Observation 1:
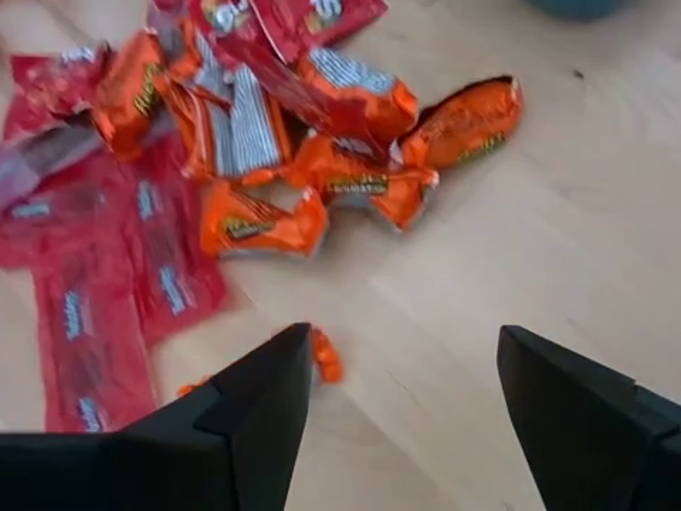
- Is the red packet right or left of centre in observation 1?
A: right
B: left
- B: left
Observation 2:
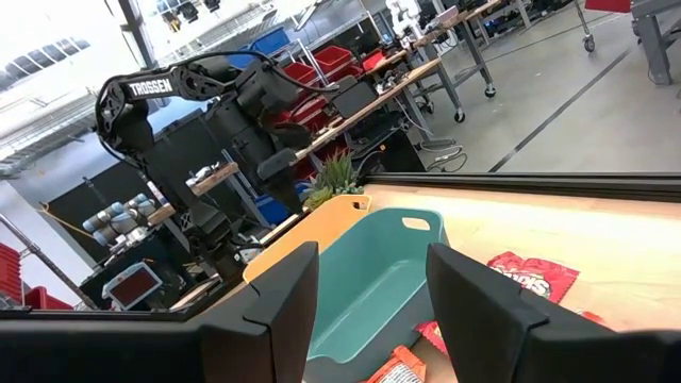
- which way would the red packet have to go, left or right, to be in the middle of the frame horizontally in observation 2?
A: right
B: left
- B: left
